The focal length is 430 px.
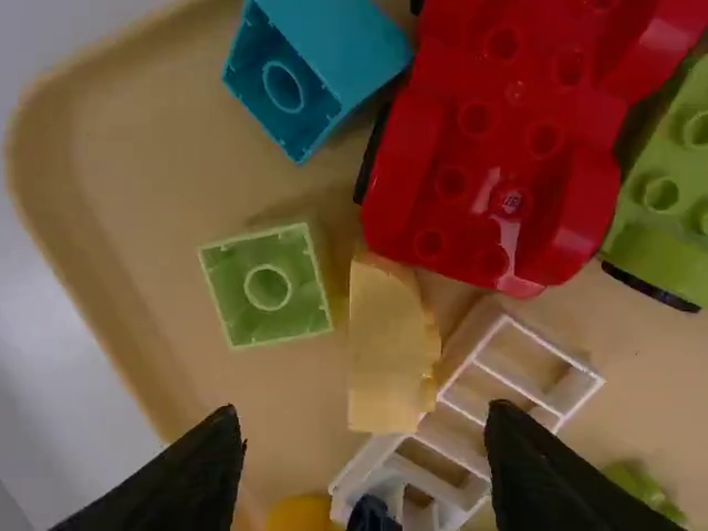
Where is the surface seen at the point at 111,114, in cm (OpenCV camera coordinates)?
(-7.9, -4.8, 13.3)

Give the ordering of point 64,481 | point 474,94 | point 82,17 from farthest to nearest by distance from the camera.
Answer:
point 64,481
point 82,17
point 474,94

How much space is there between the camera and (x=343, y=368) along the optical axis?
0.497 ft

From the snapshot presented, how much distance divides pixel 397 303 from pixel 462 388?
0.172ft

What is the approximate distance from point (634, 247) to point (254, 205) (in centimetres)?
10.8

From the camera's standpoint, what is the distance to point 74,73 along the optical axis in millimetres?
128

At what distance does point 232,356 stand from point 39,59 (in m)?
0.11

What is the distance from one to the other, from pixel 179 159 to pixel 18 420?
134 millimetres

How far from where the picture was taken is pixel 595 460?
154 millimetres

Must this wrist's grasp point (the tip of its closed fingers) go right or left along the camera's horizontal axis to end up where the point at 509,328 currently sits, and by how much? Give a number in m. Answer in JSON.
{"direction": "right", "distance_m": 0.046}

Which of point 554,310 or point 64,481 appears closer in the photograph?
point 554,310

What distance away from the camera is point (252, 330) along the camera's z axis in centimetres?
12.9

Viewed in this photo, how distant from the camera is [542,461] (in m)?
0.07

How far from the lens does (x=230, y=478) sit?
8.6 centimetres

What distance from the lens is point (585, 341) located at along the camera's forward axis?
0.460ft

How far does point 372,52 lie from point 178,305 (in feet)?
0.34

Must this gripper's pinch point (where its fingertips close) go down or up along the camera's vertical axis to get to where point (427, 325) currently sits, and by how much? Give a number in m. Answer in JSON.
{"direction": "up", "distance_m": 0.020}

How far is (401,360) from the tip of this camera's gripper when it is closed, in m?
0.02

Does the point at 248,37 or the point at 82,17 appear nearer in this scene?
the point at 248,37

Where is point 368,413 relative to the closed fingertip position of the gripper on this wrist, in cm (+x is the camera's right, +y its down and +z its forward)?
(0.1, 0.5, 2.3)

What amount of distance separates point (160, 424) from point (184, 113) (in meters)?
0.11

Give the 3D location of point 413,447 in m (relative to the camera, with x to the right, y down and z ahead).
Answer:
(0.018, 0.063, 0.152)

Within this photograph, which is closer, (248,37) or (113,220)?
(248,37)

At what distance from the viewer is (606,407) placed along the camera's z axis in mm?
147

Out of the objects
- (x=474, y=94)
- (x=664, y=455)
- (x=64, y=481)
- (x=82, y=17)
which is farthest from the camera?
(x=64, y=481)

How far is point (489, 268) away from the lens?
113mm

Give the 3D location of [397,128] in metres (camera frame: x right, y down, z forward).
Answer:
(0.008, -0.033, 0.100)
